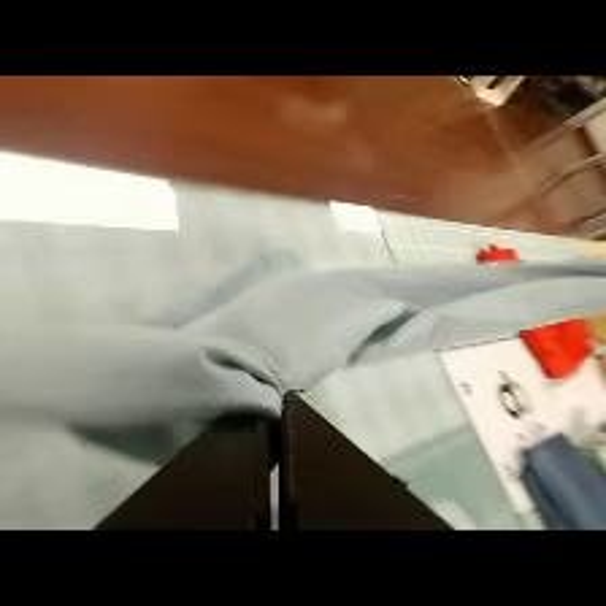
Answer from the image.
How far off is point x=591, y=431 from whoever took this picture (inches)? 48.9
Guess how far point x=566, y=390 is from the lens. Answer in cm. 125.7
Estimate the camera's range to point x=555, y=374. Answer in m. 1.232
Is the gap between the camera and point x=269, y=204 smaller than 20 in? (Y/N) N
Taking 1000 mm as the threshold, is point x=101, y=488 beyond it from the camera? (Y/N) N
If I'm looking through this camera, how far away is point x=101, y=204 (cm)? 67.4
